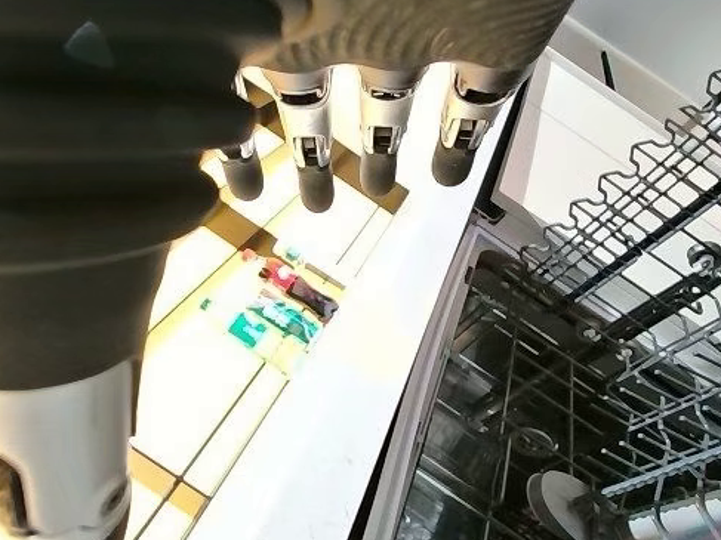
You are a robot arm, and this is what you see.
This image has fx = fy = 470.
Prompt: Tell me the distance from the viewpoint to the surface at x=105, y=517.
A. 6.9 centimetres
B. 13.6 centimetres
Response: A

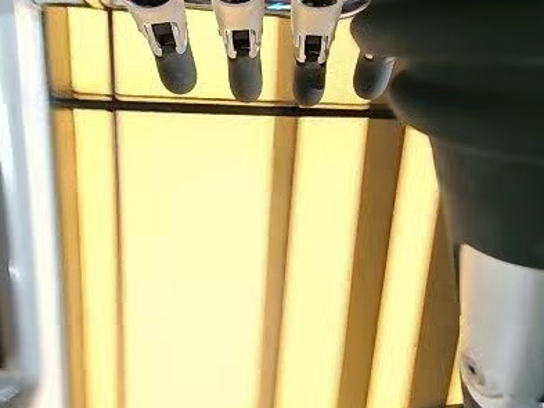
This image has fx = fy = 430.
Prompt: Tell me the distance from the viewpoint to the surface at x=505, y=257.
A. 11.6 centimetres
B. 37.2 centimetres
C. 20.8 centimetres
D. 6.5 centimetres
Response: D

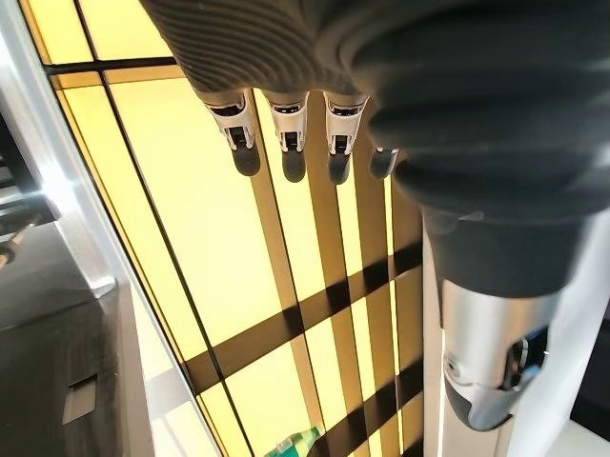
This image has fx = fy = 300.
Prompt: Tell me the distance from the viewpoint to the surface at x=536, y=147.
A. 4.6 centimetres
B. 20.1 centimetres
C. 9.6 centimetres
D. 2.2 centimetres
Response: A

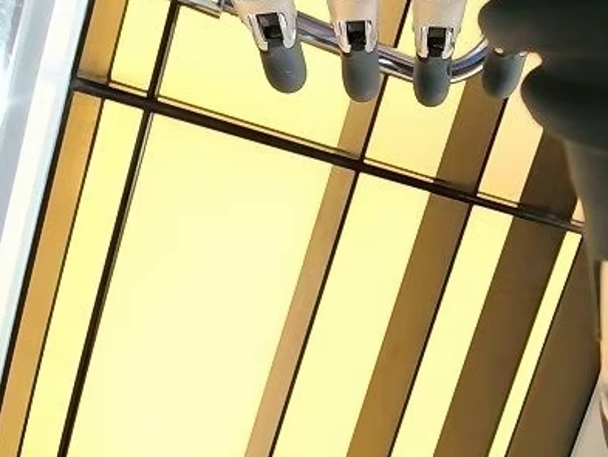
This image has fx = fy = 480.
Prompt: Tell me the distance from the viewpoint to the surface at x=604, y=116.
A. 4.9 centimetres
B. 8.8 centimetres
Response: A

